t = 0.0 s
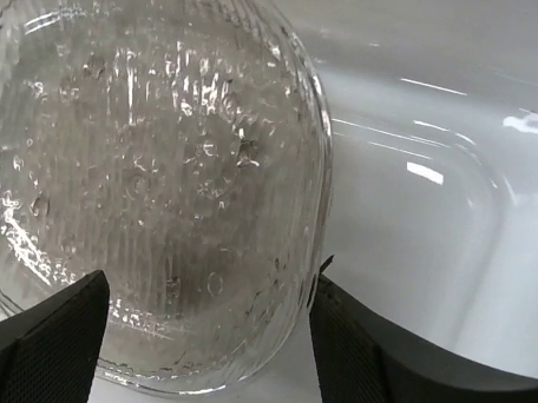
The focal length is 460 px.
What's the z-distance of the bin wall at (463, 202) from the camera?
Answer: ~17 centimetres
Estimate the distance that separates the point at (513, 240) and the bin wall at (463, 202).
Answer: ~2 centimetres
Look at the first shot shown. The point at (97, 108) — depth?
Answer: ~16 centimetres
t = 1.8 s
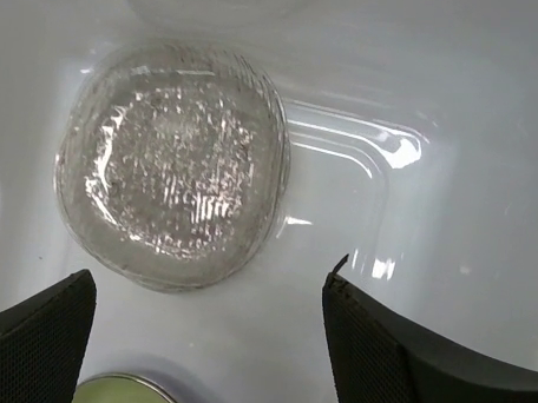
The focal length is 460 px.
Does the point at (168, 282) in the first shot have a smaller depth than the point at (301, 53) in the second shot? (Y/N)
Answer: Y
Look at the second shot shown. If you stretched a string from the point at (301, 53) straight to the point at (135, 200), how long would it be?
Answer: ~13 centimetres
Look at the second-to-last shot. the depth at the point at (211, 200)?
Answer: ~16 centimetres
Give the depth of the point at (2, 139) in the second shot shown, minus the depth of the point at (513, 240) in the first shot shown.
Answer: 11 centimetres
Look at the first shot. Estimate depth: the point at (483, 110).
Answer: ~16 centimetres
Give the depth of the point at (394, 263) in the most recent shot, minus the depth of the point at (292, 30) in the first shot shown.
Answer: 13 centimetres
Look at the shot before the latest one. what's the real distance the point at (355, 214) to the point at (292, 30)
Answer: ~7 centimetres
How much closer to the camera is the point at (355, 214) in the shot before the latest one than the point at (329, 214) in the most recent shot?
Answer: 12 centimetres
